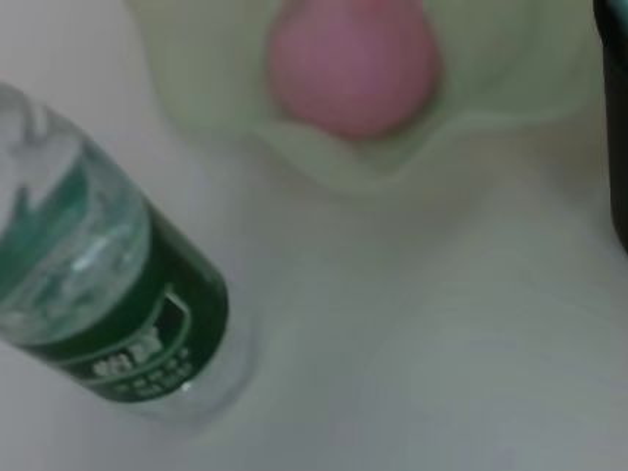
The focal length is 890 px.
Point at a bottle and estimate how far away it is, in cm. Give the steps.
Location: (72, 270)
Edge pixels: (22, 350), (127, 179)
Size in the image = sqrt((127 - 22)^2 + (350 - 179)^2) = 201 px
Real size: about 5.6 cm
Depth = focal length * real size / size in the image = 890 * 5.6 / 201 = 24.8 cm
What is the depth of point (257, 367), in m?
0.325
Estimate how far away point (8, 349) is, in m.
0.353
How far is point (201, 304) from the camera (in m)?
0.281
